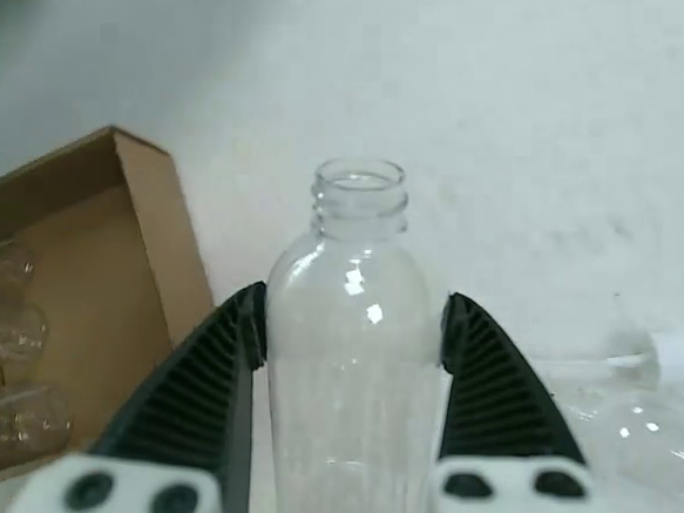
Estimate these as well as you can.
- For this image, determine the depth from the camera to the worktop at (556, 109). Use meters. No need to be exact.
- Its depth is about 0.27 meters.
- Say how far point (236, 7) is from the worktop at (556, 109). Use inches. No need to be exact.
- Best guess: 8 inches.
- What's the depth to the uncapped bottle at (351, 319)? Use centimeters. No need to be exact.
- 13 centimeters from the camera.
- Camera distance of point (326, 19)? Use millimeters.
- Roughly 314 millimeters.
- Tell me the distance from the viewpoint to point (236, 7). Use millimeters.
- It's 335 millimeters away.
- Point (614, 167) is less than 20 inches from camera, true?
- yes
